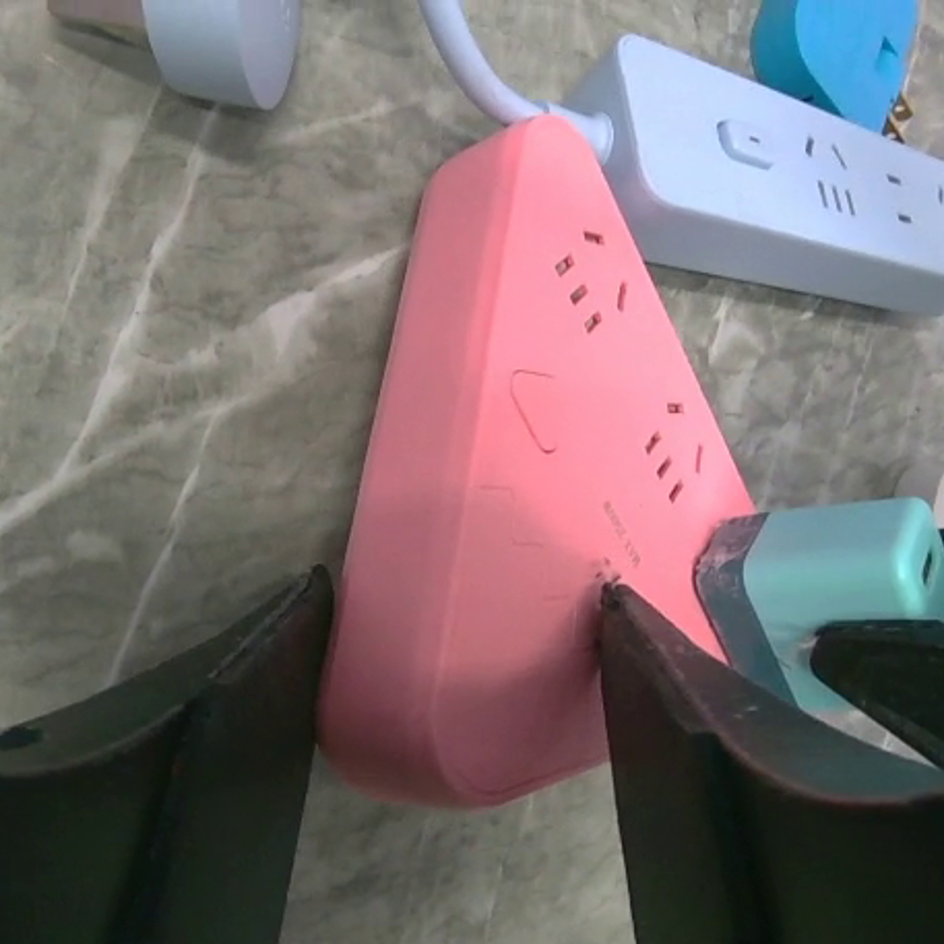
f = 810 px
**are the fingers sitting to the right of the white power strip located at column 810, row 176?**
no

**Left or right: which lateral move takes the gripper toward the blue plug located at column 835, row 50?**
right

